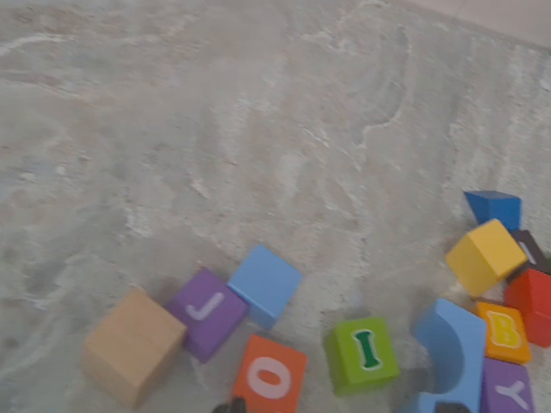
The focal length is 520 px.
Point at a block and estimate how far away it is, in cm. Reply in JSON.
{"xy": [131, 347], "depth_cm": 21.6}
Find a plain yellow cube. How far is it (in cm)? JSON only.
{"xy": [485, 253], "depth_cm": 31.4}
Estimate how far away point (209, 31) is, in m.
0.402
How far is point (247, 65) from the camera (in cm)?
39.4
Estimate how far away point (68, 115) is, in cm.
31.3
